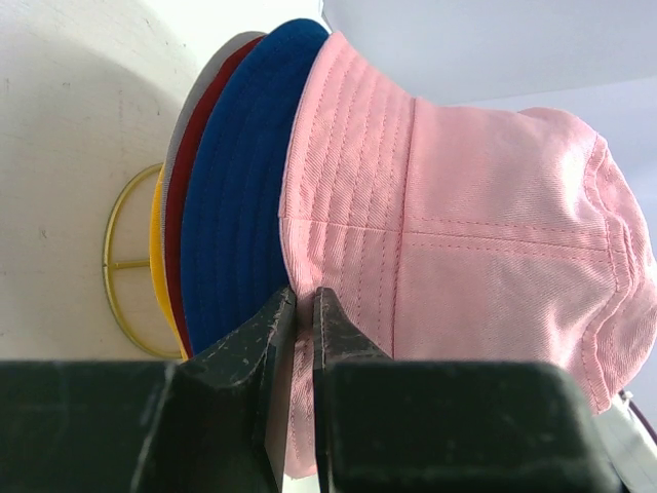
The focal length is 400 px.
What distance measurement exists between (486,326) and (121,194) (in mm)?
224

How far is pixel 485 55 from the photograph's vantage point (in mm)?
764

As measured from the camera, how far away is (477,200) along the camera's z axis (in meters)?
0.149

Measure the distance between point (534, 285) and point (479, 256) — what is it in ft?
0.070

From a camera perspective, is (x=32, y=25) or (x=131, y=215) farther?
(x=131, y=215)

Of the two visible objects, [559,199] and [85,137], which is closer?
[559,199]

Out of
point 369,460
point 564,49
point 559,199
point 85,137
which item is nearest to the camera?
point 369,460

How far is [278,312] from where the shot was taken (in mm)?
112

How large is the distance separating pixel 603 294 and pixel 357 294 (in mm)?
87

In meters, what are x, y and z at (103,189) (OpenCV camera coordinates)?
(-0.131, -0.037, 0.241)

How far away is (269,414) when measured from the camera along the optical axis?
7.4 cm

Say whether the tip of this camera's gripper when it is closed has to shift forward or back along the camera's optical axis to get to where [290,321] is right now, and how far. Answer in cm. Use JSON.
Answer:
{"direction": "back", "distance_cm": 3.4}

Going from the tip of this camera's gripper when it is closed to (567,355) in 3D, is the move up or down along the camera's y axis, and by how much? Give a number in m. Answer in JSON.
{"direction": "down", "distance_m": 0.021}

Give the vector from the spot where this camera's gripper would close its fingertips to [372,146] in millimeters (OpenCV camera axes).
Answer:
(25, -57, 5)

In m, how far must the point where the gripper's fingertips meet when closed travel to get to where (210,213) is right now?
0.047

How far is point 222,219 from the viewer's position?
149 mm

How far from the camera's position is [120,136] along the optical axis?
0.832 ft

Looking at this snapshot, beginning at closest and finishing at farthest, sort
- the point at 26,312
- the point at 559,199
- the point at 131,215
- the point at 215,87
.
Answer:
the point at 559,199
the point at 215,87
the point at 26,312
the point at 131,215

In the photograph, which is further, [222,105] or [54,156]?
[54,156]

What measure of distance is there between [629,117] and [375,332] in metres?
0.962

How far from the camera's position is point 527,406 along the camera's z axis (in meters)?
0.031

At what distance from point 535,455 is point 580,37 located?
2.929 ft

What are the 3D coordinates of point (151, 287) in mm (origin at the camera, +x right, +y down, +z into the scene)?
(-115, 25, 273)

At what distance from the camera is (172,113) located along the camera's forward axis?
298 mm

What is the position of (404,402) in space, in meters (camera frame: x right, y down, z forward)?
(0.007, 0.012, 0.032)

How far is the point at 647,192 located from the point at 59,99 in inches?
38.70

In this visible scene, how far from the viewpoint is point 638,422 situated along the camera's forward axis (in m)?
0.463
